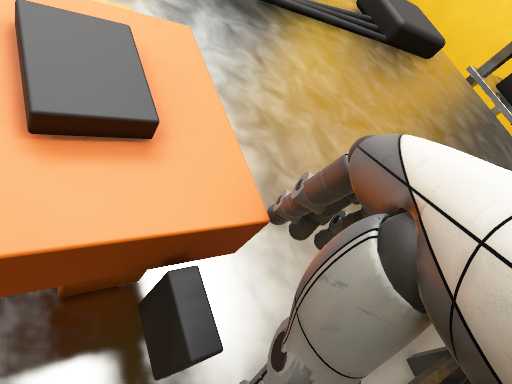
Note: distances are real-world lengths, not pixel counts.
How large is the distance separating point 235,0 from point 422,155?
0.69m

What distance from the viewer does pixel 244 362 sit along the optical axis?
0.30 m

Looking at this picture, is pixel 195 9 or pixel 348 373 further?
pixel 195 9

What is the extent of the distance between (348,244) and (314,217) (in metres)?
0.13

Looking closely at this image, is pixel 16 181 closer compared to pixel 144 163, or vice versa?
pixel 16 181

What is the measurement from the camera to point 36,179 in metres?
0.15

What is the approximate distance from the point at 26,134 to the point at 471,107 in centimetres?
130.5

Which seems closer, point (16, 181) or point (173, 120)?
point (16, 181)

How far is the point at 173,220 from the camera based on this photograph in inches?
6.91

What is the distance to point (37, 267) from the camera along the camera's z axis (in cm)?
14.8

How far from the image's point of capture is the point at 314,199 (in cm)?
17.1

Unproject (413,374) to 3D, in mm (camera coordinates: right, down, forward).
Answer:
(660, 764, 1443)

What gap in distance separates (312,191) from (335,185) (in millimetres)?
17

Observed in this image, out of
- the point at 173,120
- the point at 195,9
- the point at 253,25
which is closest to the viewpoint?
the point at 173,120

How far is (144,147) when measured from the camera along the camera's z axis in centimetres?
19.1

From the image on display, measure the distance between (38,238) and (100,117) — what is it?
0.06 metres

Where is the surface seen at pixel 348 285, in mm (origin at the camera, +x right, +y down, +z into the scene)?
(23, 23, 84)

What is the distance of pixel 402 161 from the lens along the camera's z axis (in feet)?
0.32

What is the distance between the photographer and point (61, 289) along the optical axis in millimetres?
242

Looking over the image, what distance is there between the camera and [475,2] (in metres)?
2.82

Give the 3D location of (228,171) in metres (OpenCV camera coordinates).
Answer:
(-0.017, -0.013, 0.214)

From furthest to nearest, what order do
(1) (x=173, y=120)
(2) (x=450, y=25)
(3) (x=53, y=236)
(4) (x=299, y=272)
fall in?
(2) (x=450, y=25) → (4) (x=299, y=272) → (1) (x=173, y=120) → (3) (x=53, y=236)

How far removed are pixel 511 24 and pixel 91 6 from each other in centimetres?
337.4
